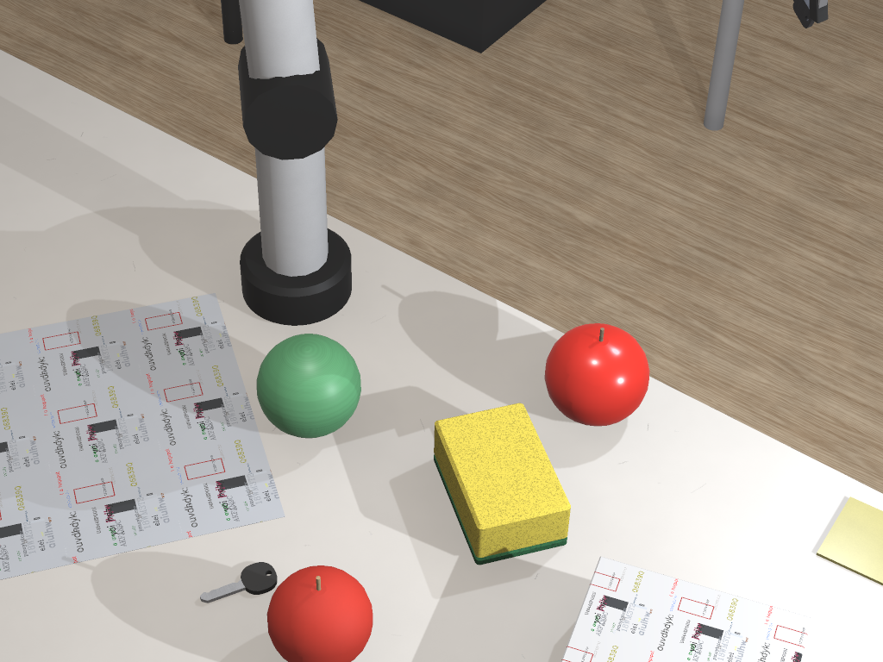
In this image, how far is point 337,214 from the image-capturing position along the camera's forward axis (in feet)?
7.481

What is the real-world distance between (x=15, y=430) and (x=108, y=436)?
0.061 metres

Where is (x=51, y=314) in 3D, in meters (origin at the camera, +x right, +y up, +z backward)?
(-0.269, 0.012, -1.200)

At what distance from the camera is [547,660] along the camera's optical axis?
100.3 cm

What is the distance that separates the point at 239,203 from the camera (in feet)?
4.223

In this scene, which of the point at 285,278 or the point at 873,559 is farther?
the point at 285,278

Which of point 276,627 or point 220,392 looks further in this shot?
point 220,392

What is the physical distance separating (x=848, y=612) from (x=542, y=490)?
0.194m

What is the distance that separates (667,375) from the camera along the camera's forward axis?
2082 millimetres

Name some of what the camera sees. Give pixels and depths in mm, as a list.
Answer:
- ball (309, 385): 1076 mm

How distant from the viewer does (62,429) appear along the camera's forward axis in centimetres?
112.3

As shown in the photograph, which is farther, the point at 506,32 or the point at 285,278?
the point at 506,32

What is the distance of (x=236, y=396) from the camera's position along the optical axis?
114.8 centimetres

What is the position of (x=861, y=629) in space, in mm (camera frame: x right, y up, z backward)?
(247, -176, -1023)

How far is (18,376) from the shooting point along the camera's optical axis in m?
1.157

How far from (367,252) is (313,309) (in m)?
0.087

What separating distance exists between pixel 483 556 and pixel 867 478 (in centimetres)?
103.3

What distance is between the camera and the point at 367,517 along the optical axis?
3.532 feet
